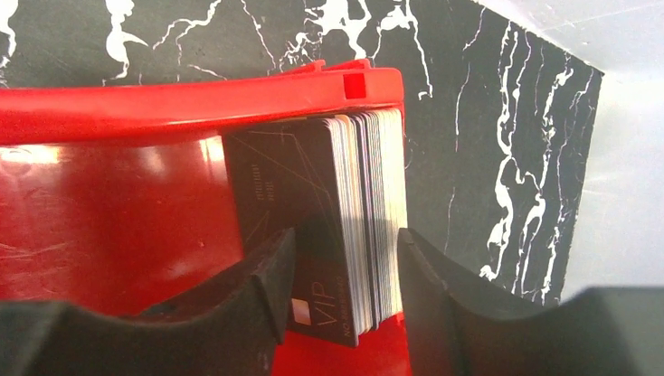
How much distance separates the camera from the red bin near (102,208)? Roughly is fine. The depth is 146 millimeters.
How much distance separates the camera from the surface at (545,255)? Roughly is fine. The depth is 307 millimeters.
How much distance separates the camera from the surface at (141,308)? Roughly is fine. The depth is 157 millimeters.
